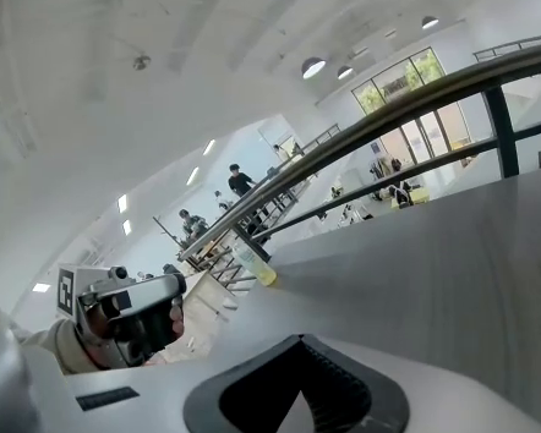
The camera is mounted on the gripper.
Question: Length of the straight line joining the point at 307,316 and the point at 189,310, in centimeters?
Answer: 159.2

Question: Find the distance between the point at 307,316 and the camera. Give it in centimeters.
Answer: 38.9

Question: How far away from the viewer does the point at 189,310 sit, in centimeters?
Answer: 156.9

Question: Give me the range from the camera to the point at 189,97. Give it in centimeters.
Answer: 301.3

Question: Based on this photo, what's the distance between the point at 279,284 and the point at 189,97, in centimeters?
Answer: 368.4

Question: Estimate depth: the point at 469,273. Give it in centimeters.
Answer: 18.6

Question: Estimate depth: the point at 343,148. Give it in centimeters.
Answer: 58.0

